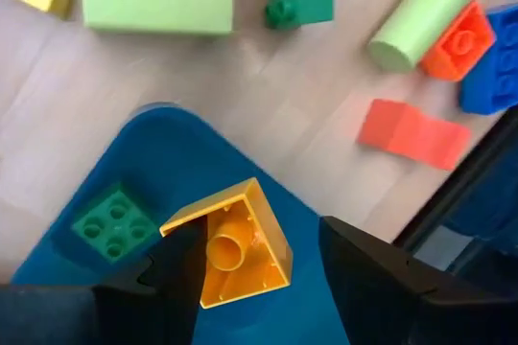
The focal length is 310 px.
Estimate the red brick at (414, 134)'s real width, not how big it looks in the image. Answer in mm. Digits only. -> 32
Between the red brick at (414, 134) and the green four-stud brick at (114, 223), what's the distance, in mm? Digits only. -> 193
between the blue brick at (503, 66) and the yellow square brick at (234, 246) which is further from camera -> blue brick
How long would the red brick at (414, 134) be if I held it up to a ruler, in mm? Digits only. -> 67
